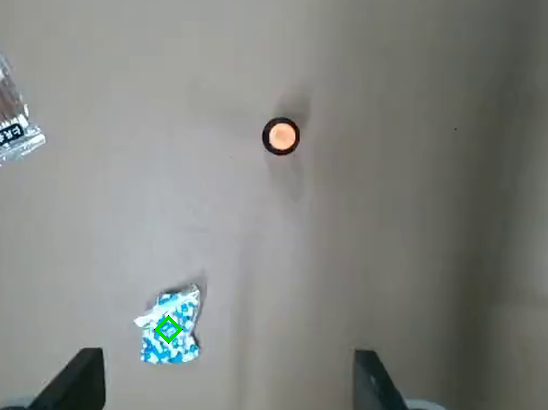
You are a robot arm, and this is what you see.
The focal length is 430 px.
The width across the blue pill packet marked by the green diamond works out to 0.090 metres.
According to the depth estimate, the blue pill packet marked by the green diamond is 0.599 metres from the camera.
